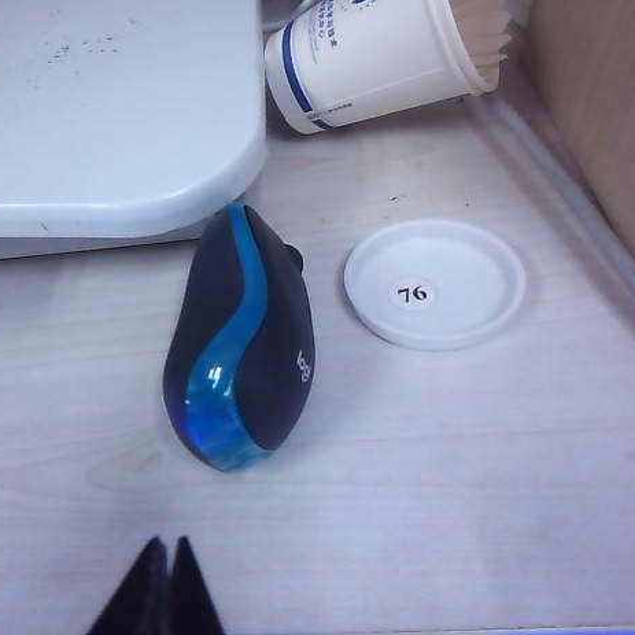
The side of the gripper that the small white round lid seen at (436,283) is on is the right.
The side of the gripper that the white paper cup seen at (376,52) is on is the right.
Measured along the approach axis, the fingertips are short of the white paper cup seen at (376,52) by 22.7 centimeters.
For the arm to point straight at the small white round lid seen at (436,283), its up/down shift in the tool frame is 4.2 centimeters down.
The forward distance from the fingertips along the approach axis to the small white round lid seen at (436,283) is 15.8 centimeters.
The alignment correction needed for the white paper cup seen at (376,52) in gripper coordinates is 6.7 centimeters right and 3.3 centimeters up.
